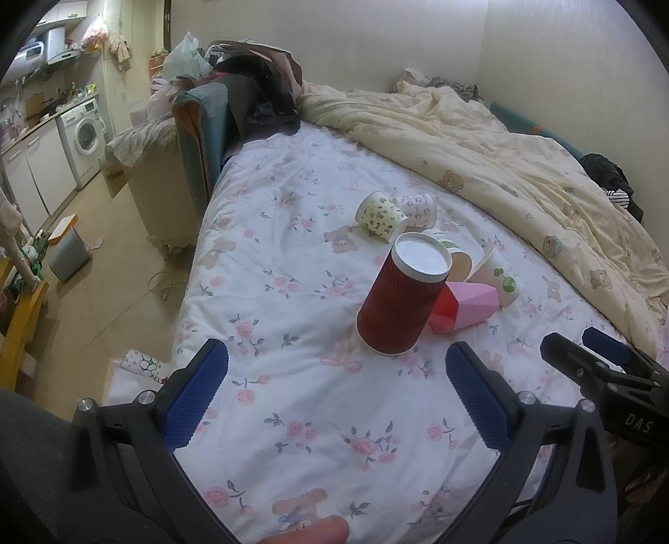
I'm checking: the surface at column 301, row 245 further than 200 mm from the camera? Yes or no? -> yes
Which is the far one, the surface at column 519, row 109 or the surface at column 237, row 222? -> surface at column 519, row 109
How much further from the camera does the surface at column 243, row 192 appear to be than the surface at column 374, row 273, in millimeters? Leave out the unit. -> 82
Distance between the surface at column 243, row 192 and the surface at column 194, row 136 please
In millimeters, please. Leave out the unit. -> 166
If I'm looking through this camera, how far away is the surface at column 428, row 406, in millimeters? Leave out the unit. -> 243
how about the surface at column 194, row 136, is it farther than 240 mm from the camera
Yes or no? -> yes
